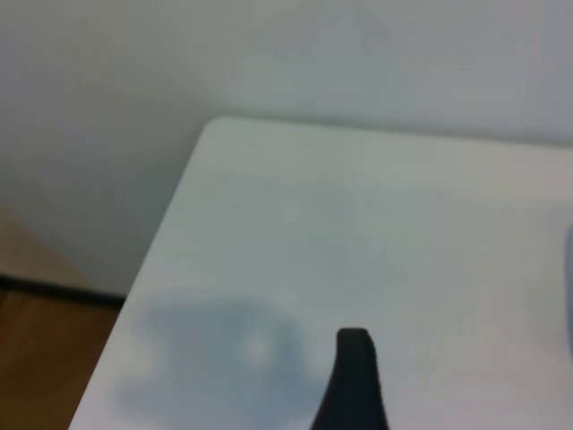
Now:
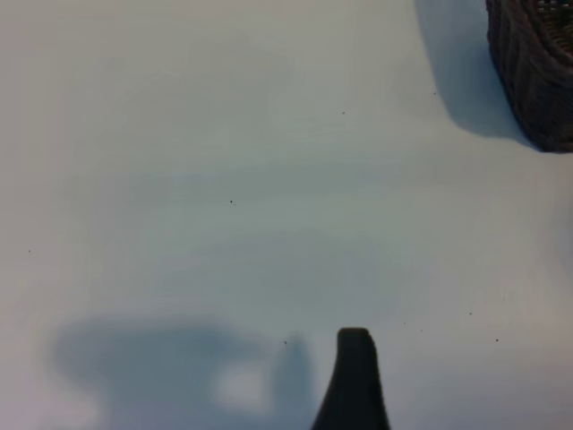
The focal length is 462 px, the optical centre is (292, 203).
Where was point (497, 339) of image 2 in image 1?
out of view
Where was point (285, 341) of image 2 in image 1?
out of view
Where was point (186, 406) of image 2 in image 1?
out of view
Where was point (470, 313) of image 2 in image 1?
out of view
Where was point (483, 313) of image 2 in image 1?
out of view
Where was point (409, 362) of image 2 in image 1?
out of view
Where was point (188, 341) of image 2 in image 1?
out of view
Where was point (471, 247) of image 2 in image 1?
out of view
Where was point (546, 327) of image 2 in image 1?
out of view
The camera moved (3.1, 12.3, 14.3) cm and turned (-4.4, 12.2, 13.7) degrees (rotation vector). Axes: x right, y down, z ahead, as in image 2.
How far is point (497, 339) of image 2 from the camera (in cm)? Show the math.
Same point in image 1: out of view, so can't triangulate
Depth ~ 27.7 cm
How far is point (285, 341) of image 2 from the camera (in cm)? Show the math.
Same point in image 1: out of view, so can't triangulate
Depth ~ 27.5 cm
